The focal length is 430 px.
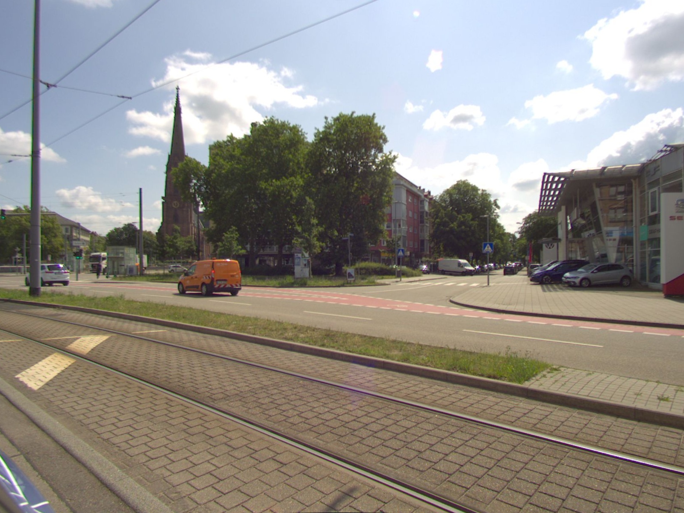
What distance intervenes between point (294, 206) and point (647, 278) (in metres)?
33.1

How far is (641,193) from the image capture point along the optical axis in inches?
1088

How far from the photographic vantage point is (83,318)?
40.5ft

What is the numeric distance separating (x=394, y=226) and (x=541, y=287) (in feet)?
160

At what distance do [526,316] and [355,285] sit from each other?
1919 centimetres

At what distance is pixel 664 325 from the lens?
11.3 meters

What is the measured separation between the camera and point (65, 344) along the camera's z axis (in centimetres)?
814

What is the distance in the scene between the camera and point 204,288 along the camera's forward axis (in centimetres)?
2078

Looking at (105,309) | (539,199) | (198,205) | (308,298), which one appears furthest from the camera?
(198,205)

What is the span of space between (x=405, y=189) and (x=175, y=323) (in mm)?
70747

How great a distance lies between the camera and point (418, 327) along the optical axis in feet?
36.2

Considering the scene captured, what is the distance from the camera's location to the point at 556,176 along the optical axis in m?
27.9

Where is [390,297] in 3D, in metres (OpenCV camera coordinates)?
(2.57, 2.09, 22.49)

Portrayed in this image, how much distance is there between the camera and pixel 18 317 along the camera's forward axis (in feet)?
42.0

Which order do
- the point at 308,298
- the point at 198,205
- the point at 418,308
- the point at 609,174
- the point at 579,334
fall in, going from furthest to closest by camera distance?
the point at 198,205, the point at 609,174, the point at 308,298, the point at 418,308, the point at 579,334

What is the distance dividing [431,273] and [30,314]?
200 ft

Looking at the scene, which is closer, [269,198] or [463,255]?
[269,198]

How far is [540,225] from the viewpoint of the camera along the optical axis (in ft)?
231

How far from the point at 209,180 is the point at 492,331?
2094 inches

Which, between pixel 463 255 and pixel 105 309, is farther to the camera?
pixel 463 255

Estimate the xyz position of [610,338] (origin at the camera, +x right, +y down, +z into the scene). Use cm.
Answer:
(579, 173, 918)

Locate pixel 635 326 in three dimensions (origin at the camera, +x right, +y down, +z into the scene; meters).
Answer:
(7.97, 1.84, 11.57)

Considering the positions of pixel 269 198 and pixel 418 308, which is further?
pixel 269 198
